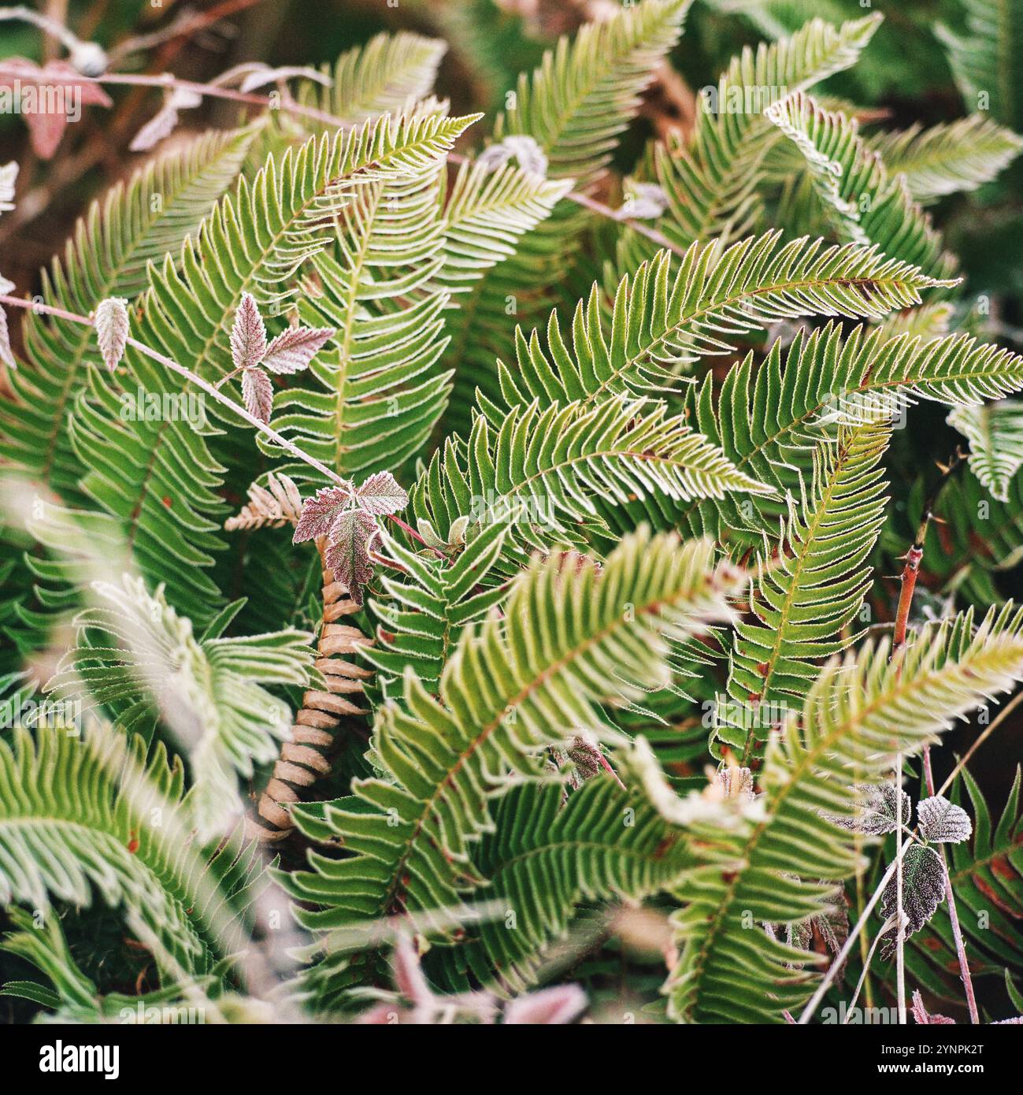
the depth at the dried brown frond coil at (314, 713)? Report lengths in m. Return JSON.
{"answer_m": 0.479}
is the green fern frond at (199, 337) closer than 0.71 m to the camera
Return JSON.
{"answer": true}
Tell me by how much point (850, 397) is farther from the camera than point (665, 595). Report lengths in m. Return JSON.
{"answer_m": 0.105}
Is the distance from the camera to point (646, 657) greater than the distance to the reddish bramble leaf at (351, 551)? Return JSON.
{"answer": false}
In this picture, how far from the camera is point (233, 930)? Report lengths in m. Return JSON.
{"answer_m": 0.457}
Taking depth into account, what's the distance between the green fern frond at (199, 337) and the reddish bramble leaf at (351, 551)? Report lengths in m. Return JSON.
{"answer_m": 0.120}
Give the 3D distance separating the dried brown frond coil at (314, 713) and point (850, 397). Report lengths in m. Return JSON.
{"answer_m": 0.231}
